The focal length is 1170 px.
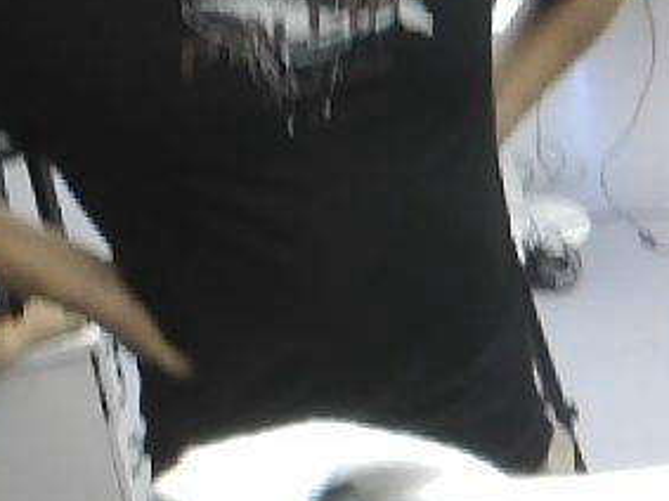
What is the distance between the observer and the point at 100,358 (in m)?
2.07

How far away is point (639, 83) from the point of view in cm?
479.9

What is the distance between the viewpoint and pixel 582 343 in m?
2.96

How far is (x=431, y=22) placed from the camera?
0.88m

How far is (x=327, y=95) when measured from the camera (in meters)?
0.86

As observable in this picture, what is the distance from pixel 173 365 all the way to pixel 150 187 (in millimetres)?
166

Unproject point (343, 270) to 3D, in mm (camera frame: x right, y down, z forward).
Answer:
(7, 16, 917)

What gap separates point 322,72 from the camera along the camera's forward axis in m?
0.86

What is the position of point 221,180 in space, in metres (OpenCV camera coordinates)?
(-0.085, -0.052, 0.871)

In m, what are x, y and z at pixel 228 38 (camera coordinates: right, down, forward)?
(-0.076, -0.151, 0.828)

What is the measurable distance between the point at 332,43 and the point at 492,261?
26.5 cm

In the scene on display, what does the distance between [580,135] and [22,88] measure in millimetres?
3668

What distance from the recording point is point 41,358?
204.2cm

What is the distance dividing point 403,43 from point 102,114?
228 millimetres

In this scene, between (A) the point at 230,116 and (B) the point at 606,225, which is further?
(B) the point at 606,225

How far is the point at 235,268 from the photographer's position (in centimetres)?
90.4

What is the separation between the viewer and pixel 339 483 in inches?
4.49

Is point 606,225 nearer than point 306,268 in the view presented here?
No

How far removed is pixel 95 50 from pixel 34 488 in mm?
1478

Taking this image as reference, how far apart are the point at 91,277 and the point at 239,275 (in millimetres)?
126
